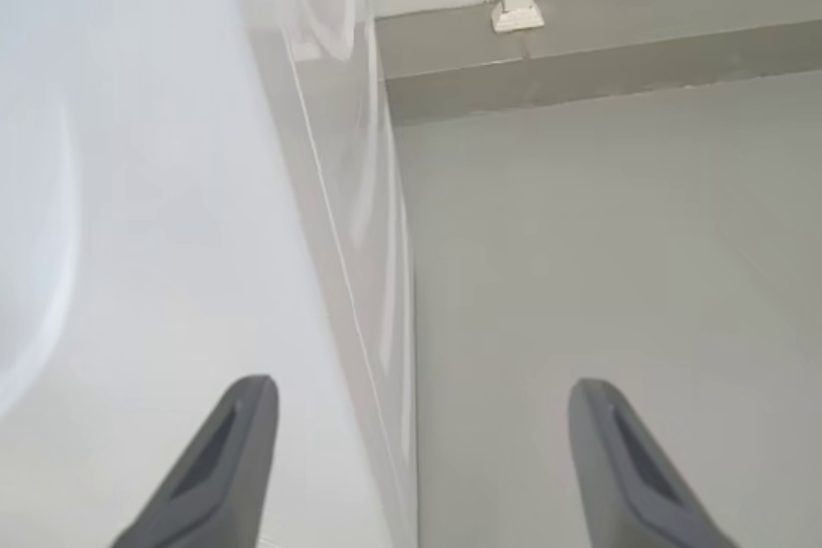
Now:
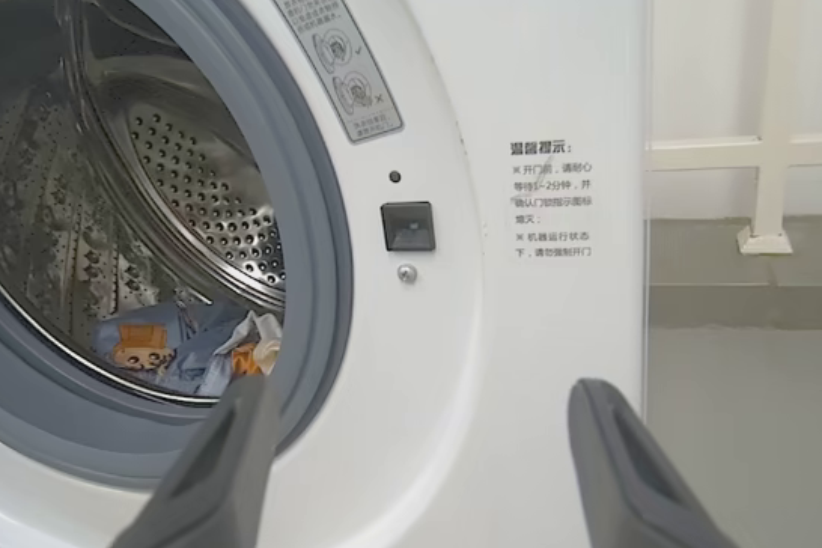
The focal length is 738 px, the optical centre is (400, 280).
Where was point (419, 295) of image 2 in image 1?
out of view
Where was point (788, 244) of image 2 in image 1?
[538, 16]
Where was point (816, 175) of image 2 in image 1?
out of view
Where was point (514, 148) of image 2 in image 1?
out of view
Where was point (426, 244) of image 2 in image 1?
out of view
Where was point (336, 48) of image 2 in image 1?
out of view
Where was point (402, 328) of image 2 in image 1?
out of view
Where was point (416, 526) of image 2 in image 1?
[65, 321]
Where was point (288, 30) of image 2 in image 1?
out of view
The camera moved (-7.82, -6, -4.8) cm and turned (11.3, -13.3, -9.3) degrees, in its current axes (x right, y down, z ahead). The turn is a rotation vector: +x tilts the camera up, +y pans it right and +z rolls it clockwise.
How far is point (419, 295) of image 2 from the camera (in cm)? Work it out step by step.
In image 1: out of view, so can't triangulate
Depth ≈ 32.3 cm
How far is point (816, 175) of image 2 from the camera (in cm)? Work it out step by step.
In image 1: out of view, so can't triangulate
Depth ≈ 107.5 cm
